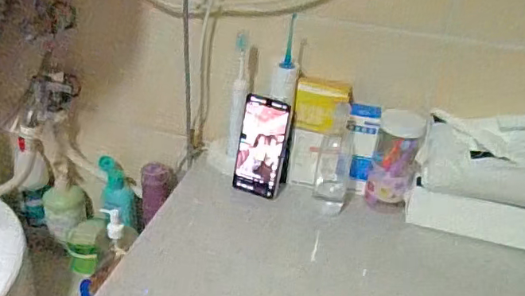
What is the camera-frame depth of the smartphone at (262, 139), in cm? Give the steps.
Edges: (271, 98), (254, 194)
Real size across the line of sight: about 15.0 cm
Apparent size = sqrt((271 - 254)^2 + (194 - 98)^2) = 97 px
Focal length: about 500 px
Depth = focal length * real size / apparent size = 500 * 15.0 / 97 = 77.3 cm
